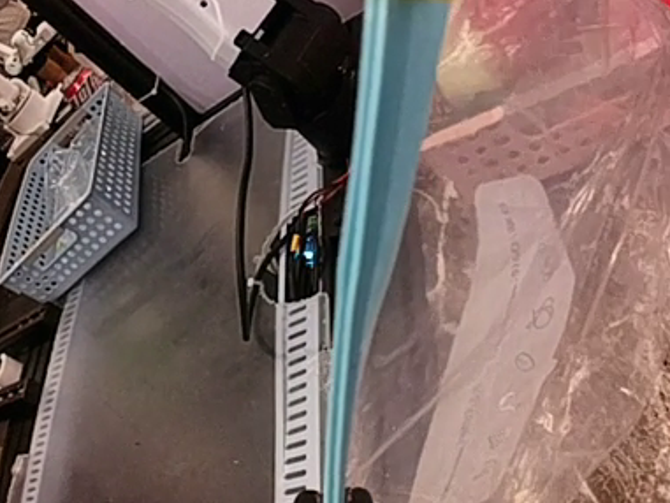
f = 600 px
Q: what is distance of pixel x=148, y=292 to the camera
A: roughly 61.6 cm
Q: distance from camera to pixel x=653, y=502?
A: roughly 24.7 cm
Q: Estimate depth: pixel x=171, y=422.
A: roughly 48.5 cm
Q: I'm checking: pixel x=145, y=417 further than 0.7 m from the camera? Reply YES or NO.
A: NO
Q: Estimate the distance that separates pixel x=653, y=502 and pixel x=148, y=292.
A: roughly 51.4 cm
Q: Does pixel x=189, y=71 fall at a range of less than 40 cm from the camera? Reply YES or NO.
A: NO
